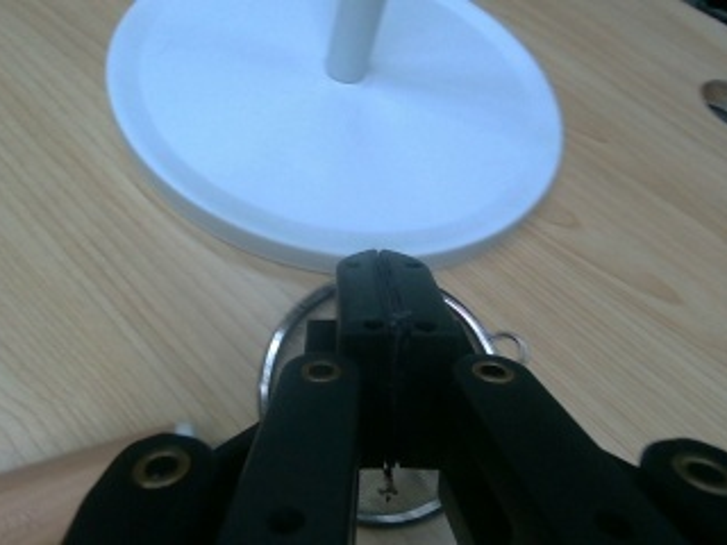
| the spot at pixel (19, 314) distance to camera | 0.151 metres |
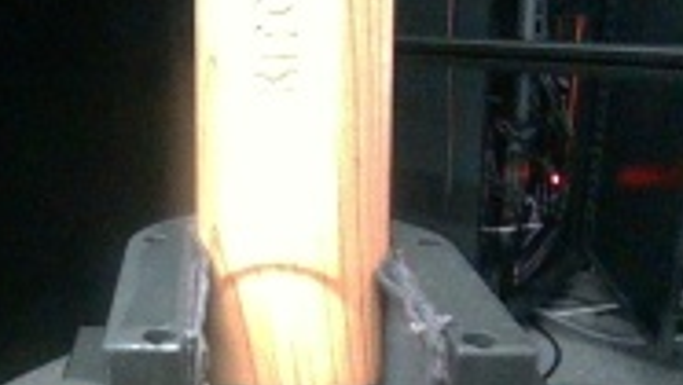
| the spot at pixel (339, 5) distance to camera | 0.096 metres |
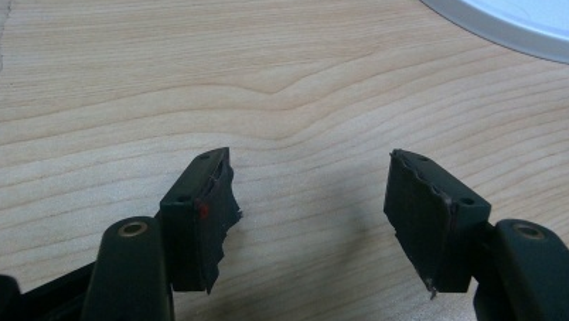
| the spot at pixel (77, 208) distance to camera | 0.114 metres |
